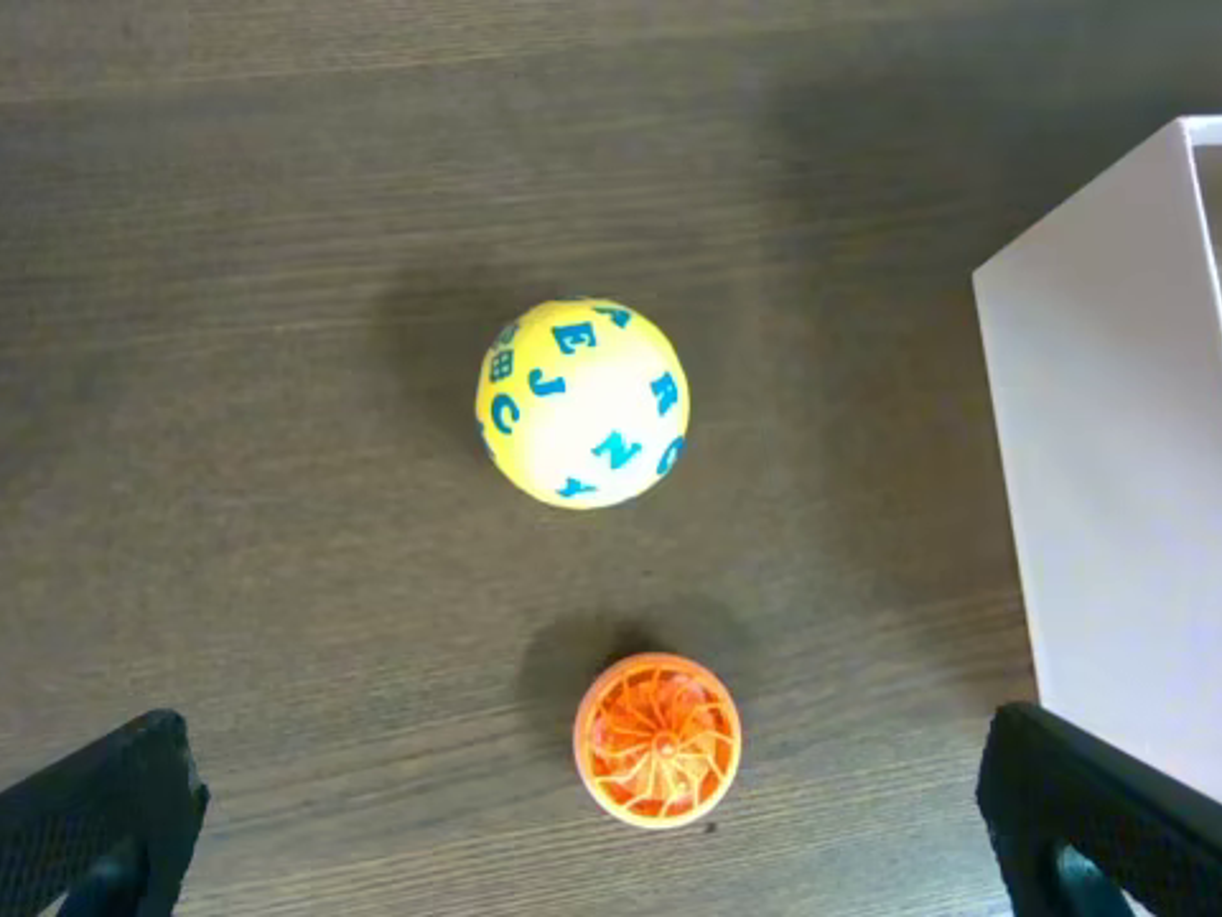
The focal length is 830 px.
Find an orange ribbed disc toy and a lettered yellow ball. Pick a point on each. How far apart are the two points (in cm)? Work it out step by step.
Orange ribbed disc toy: pixel (655, 727), depth ≈ 25.1 cm
Lettered yellow ball: pixel (581, 385), depth ≈ 23.2 cm
Offset in the image plane ≈ 10.4 cm
Depth offset = 25.1 − 23.2 = 1.9 cm
Straight-line distance = √(offset in the image plane² + depth offset²) = √(10.4² + 1.9²) = 10.6 cm
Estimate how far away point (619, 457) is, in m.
0.237
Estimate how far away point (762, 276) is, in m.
0.313
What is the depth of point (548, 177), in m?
0.313
